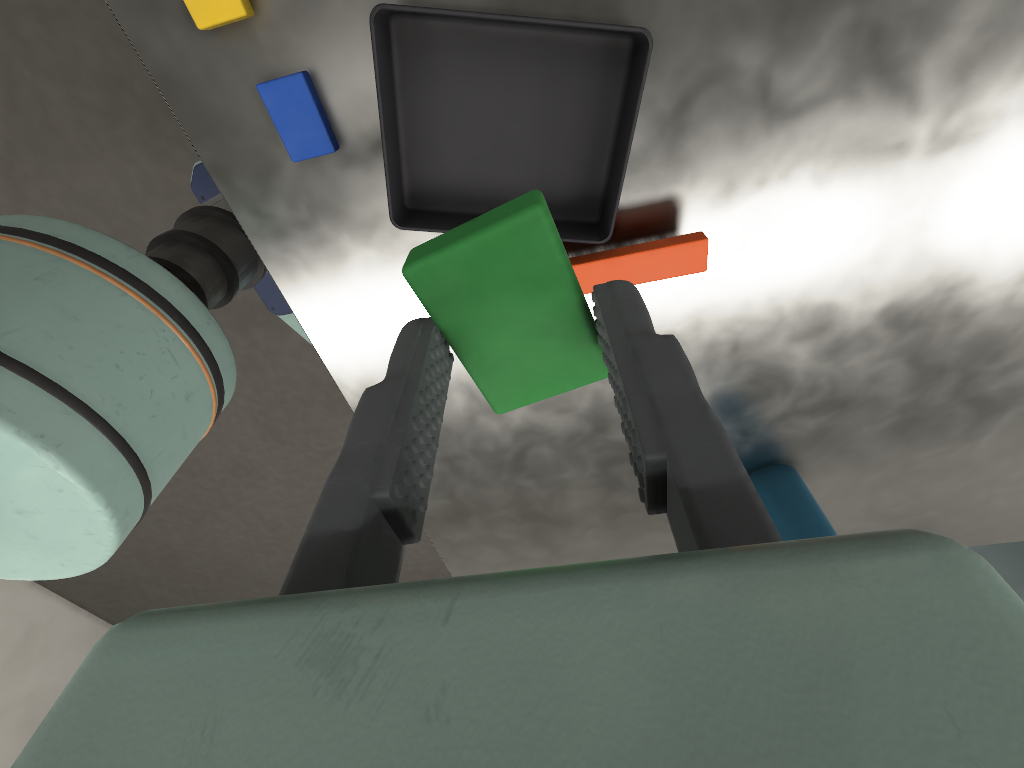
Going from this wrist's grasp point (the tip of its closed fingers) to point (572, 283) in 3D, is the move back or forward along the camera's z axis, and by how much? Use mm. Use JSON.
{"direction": "back", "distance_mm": 23}

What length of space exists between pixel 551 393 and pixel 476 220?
0.053 metres

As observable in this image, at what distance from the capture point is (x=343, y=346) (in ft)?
1.592

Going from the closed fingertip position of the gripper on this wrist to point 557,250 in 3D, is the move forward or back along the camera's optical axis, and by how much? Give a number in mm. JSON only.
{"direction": "back", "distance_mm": 29}

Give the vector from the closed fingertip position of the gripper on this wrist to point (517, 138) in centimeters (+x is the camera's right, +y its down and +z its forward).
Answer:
(0.2, -17.2, 22.1)

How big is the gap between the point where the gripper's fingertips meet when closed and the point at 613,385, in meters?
0.049

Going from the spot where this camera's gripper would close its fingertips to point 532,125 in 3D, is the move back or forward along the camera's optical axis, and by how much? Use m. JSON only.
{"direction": "forward", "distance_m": 0.215}

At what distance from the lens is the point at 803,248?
41.2cm

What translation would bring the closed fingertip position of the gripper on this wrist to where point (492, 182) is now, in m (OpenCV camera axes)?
(-0.018, -0.146, 0.242)

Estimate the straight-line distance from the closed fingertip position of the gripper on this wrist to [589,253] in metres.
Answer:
0.309

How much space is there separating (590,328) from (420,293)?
0.045m

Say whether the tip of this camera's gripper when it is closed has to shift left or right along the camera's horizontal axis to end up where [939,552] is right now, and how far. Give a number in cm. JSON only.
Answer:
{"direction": "right", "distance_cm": 3.2}

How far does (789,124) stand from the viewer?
0.349 m

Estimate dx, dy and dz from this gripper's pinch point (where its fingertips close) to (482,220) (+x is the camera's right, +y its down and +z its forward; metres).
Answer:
(-0.009, -0.015, -0.026)

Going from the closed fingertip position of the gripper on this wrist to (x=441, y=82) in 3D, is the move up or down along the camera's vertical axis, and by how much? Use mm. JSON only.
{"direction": "up", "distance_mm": 201}

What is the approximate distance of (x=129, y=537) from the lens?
7.730ft

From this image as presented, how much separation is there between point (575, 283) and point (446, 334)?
3.6cm

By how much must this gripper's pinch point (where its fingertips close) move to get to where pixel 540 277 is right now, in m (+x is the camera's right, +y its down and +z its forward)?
(0.005, -0.002, -0.025)

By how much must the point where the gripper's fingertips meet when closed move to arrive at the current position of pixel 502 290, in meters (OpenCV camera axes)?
(-0.004, 0.001, -0.023)

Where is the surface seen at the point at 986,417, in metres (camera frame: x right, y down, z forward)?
(0.584, 0.041, 0.545)
